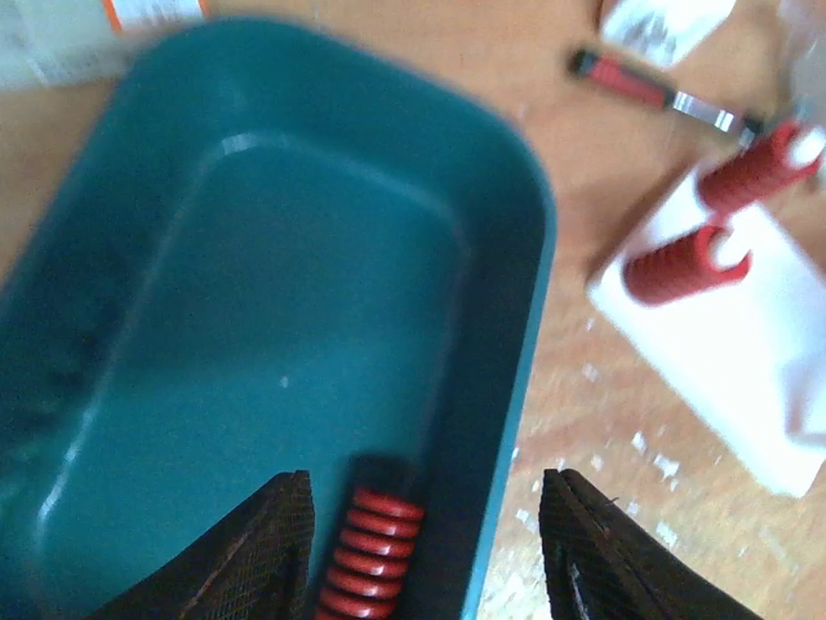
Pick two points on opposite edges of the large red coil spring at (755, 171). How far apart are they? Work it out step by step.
Physical size ≈ 2.7 cm
Endpoints: (743, 151), (770, 195)
Apparent size = √((770 − 743)² + (195 − 151)²) = 52 px
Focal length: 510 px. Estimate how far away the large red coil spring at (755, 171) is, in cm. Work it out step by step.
Depth = focal length × physical size ÷ apparent size = 510 × 2.7 ÷ 52 = 26.5 cm
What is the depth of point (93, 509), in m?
0.188
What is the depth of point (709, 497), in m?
0.264
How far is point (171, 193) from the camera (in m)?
0.214
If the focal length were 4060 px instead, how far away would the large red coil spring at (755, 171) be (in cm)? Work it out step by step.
Depth = focal length × physical size ÷ apparent size = 4060 × 2.7 ÷ 52 = 210.8 cm
